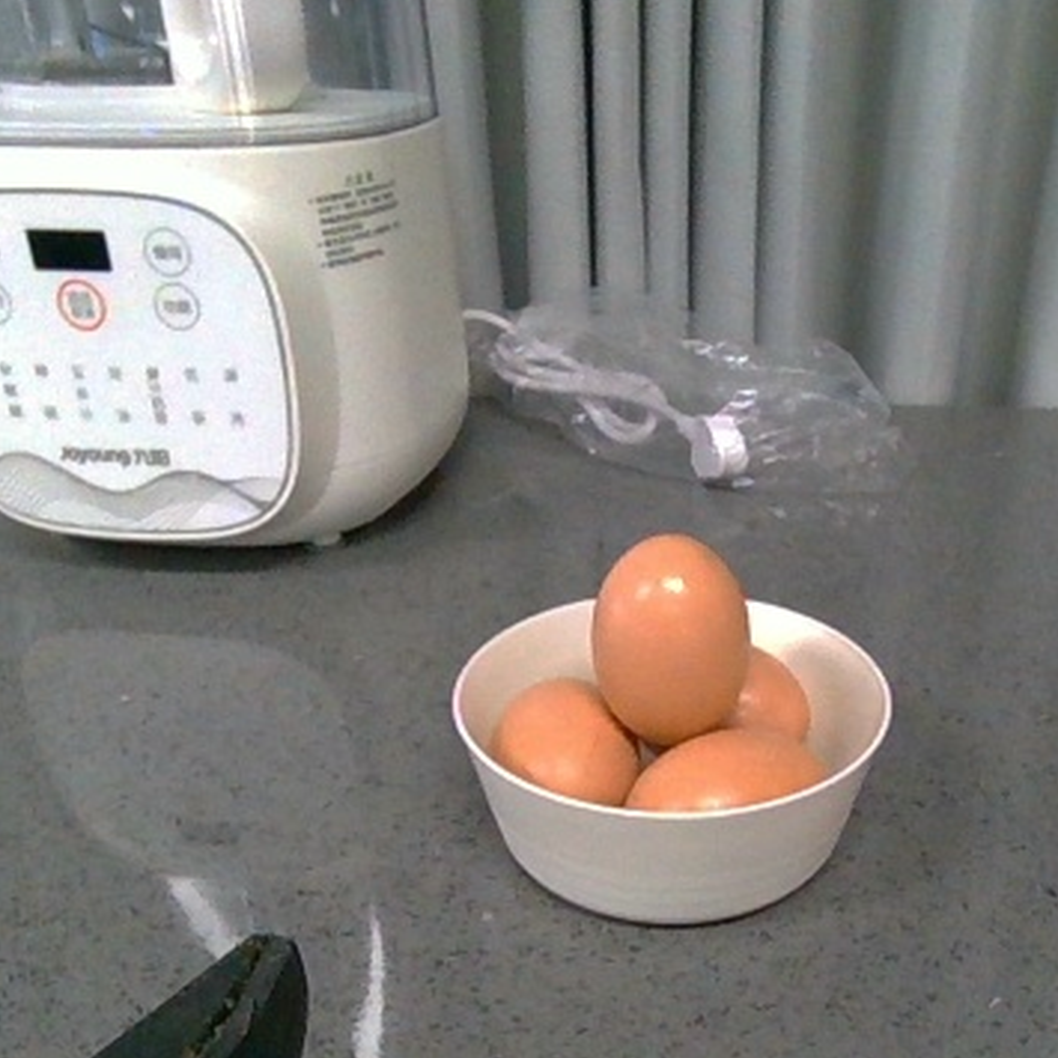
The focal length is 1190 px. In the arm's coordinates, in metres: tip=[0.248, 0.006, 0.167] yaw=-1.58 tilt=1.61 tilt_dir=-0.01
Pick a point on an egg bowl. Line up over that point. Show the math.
Egg bowl: pixel (672, 838)
Spot straight below the gripper: below the image
Error right in the image ≈ -0.007 m
Error up in the image ≈ 0.152 m
Image right, in the arm's axes = (cos(yaw), sin(yaw)) = (cos(-1.58), sin(-1.58)) = (-0.009, -1.000)
Image up, in the arm's axes = (-sin(yaw), cos(yaw)) = (1.000, -0.009)
Move = error right · image right + error up · image up = -0.007 · (-0.009, -1.000) + 0.152 · (1.000, -0.009) = (0.152, 0.006) m
New position = tip + move = (0.248, 0.006) + (0.152, 0.006) = (0.400, 0.012) m
Length of the move = √(0.152² + 0.006²) = 0.152 m
Lined up before moving (within 0.02 m)? 0.152 ≥ 0.02, so no
